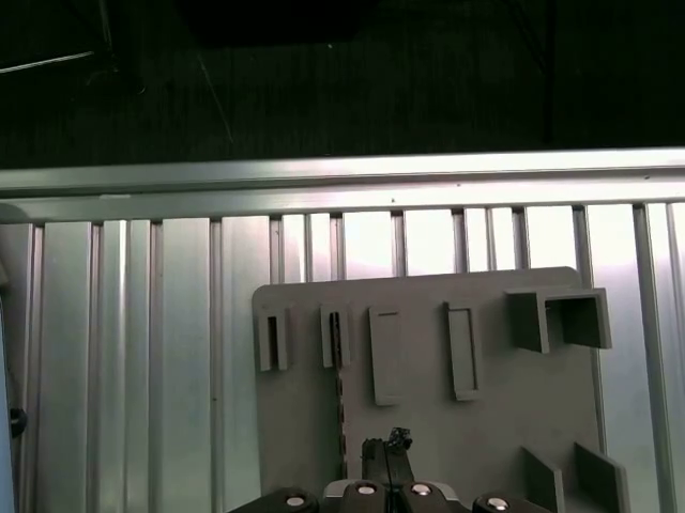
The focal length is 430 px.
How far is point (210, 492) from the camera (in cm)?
26.4
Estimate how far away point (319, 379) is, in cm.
26.1
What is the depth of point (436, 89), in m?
1.07
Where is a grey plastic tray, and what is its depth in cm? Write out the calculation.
Position in the image: (474, 360)
Edges: (258, 407), (594, 390)
Size in the image = sqrt((594 - 258)^2 + (407 - 390)^2) = 336 px
Real size: about 21.0 cm
Depth = focal length * real size / size in the image = 430 * 21.0 / 336 = 26.9 cm
